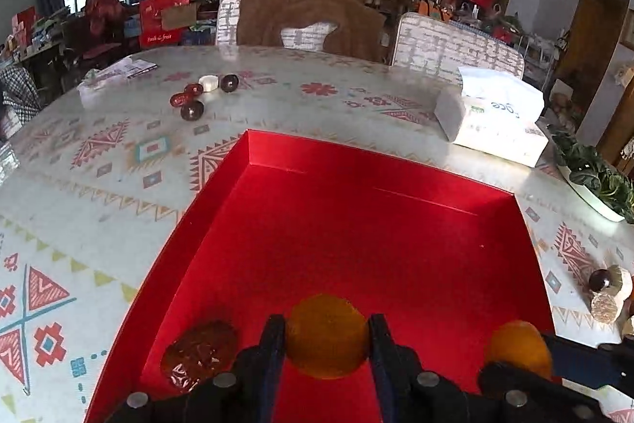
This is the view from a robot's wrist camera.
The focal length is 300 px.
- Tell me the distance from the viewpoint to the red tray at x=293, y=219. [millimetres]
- The depth of the red tray at x=293, y=219 is 208mm.
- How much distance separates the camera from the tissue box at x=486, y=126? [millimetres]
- The tissue box at x=486, y=126 appears at a camera distance of 293mm.
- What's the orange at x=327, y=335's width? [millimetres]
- The true width of the orange at x=327, y=335 is 30mm.
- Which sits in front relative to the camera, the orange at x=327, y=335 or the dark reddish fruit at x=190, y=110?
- Checking the orange at x=327, y=335 against the dark reddish fruit at x=190, y=110, the one with less depth is the orange.
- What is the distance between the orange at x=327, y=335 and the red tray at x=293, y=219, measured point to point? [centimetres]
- From the orange at x=327, y=335 to the red tray at x=293, y=219 it is 12.0cm.
